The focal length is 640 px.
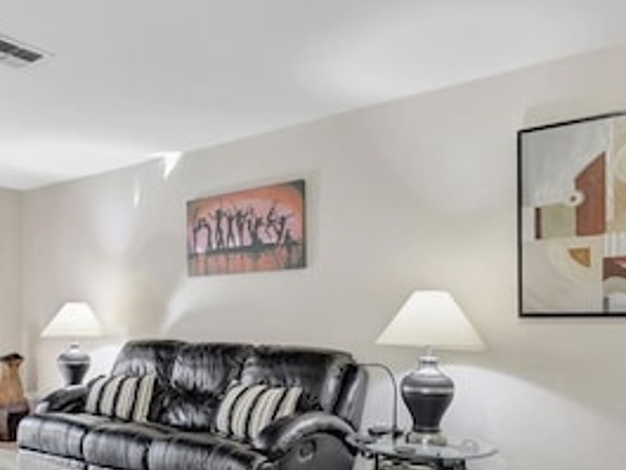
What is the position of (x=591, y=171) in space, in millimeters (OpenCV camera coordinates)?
(1301, -278, 3325)

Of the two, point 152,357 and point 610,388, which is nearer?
point 610,388

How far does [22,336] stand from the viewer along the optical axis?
19.9ft

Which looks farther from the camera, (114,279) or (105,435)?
(114,279)

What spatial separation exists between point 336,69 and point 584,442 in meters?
2.24

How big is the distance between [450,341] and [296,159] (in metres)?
1.77

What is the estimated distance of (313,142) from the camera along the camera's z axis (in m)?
4.33

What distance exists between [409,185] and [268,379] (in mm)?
1437

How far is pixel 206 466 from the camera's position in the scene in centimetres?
311

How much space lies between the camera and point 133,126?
4324 mm

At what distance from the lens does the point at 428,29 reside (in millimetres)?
3084

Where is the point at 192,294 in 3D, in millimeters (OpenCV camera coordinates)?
(-953, 469, 4828)

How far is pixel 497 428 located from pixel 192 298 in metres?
2.42

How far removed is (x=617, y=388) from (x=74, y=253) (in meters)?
4.47

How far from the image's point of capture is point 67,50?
3094 millimetres

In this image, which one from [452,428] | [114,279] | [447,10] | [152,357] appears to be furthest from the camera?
[114,279]

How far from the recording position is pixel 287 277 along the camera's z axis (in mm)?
4343

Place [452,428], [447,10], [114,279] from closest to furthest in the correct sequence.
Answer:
1. [447,10]
2. [452,428]
3. [114,279]

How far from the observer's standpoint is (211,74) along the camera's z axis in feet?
11.4

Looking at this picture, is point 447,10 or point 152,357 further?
point 152,357

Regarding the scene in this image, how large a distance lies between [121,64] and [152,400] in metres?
2.19

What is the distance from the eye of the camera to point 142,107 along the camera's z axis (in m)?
3.95

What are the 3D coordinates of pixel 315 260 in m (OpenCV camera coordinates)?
(-0.01, 0.19, 4.22)
